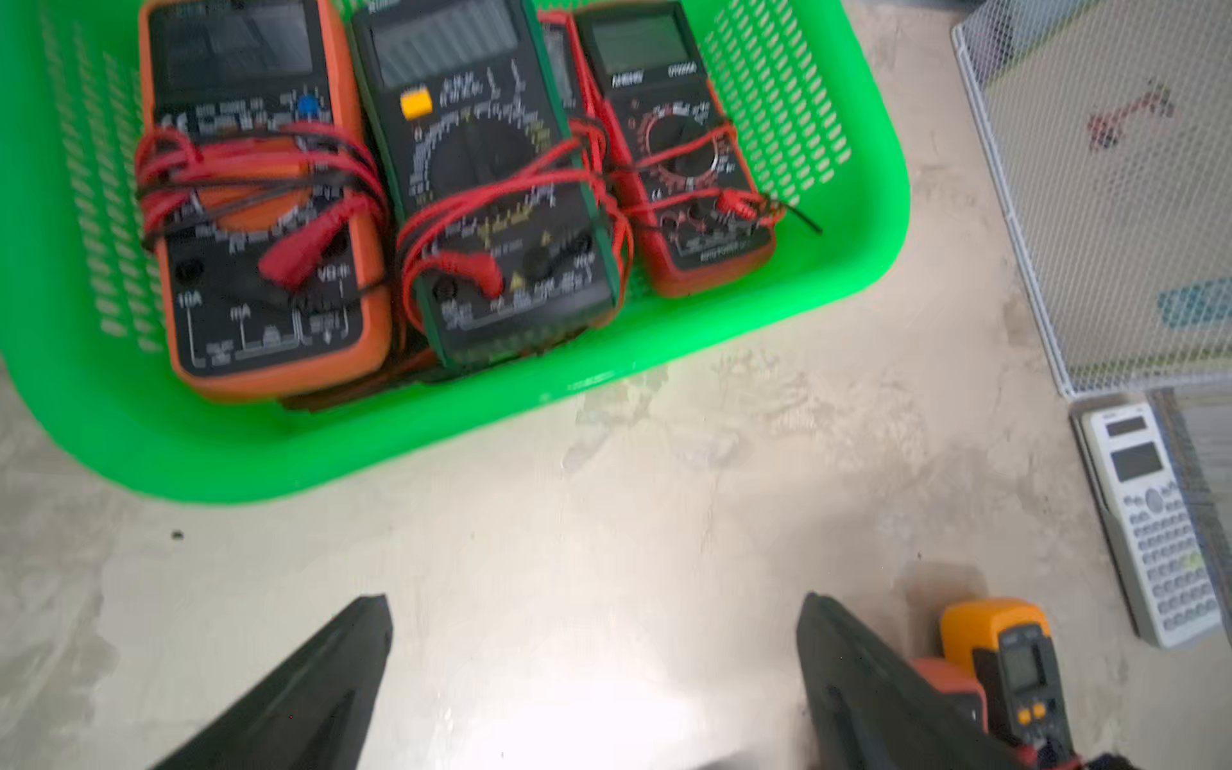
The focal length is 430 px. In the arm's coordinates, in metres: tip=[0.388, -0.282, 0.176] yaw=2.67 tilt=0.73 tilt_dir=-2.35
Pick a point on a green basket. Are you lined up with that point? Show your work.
Green basket: at (104, 300)
Spot straight below the gripper: (528, 536)
Error right in the image ≈ -0.152 m
Error up in the image ≈ 0.083 m
Image right, in the arm's axes = (cos(yaw), sin(yaw)) = (cos(2.67), sin(2.67)) = (-0.891, 0.454)
Image up, in the arm's axes = (-sin(yaw), cos(yaw)) = (-0.454, -0.891)
Move = error right × image right + error up × image up = -0.152 × (-0.891, 0.454) + 0.083 × (-0.454, -0.891) = (0.098, -0.143) m
New position = tip + move = (0.388, -0.282) + (0.098, -0.143) = (0.486, -0.425) m
Length of the move = √(0.098² + (-0.143)²) = 0.173 m
Lined up (within 0.02 m)? 0.173 ≥ 0.02, so no
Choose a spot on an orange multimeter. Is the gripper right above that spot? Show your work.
Orange multimeter: at (258, 172)
Spot straight below the gripper: (528, 536)
Error right in the image ≈ -0.113 m
Error up in the image ≈ 0.133 m
Image right, in the arm's axes = (cos(yaw), sin(yaw)) = (cos(2.67), sin(2.67)) = (-0.891, 0.454)
Image up, in the arm's axes = (-sin(yaw), cos(yaw)) = (-0.454, -0.891)
Move = error right × image right + error up × image up = -0.113 × (-0.891, 0.454) + 0.133 × (-0.454, -0.891) = (0.040, -0.170) m
New position = tip + move = (0.388, -0.282) + (0.040, -0.170) = (0.428, -0.452) m
Length of the move = √(0.040² + (-0.170)²) = 0.175 m
Lined up (within 0.02 m)? 0.175 ≥ 0.02, so no
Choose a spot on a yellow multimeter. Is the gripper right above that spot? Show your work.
Yellow multimeter: at (994, 632)
Spot straight below the gripper: (528, 536)
Error right in the image ≈ 0.271 m
Error up in the image ≈ -0.057 m
Image right, in the arm's axes = (cos(yaw), sin(yaw)) = (cos(2.67), sin(2.67)) = (-0.891, 0.454)
Image up, in the arm's axes = (-sin(yaw), cos(yaw)) = (-0.454, -0.891)
Move = error right × image right + error up × image up = 0.271 × (-0.891, 0.454) + (-0.057) × (-0.454, -0.891) = (-0.216, 0.174) m
New position = tip + move = (0.388, -0.282) + (-0.216, 0.174) = (0.172, -0.108) m
Length of the move = √((-0.216)² + 0.174²) = 0.277 m
Lined up (within 0.02 m)? 0.277 ≥ 0.02, so no
